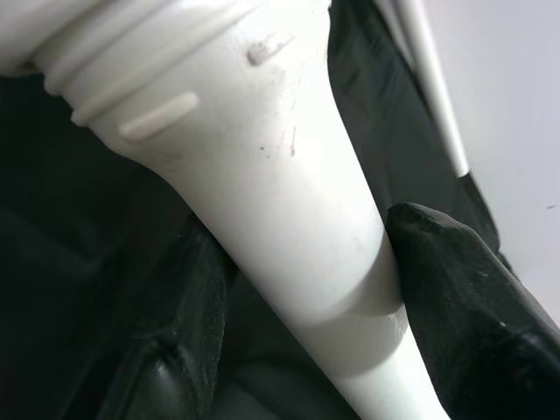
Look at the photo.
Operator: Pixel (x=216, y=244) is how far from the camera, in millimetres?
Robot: It's roughly 74 millimetres from the lens.
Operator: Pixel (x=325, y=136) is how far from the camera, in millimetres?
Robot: It's roughly 66 millimetres from the lens.
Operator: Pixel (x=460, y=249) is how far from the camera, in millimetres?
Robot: It's roughly 68 millimetres from the lens.
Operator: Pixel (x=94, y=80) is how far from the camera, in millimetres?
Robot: It's roughly 55 millimetres from the lens.
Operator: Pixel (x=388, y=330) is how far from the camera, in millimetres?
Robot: It's roughly 85 millimetres from the lens.
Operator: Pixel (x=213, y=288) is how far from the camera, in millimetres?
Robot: It's roughly 70 millimetres from the lens.
